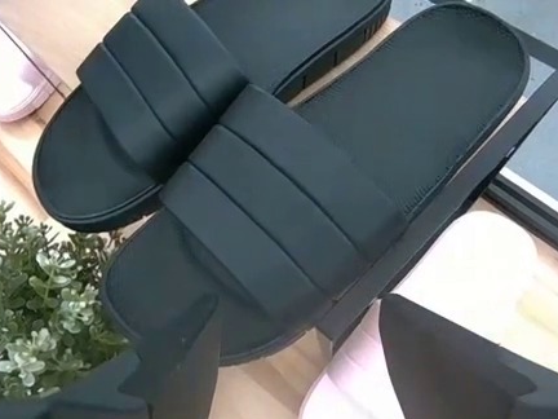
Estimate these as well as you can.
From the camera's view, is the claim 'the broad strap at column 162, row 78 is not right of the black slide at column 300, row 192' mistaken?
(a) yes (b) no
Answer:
(b) no
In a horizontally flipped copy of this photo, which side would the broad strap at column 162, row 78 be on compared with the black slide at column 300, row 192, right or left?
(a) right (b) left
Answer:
(a) right
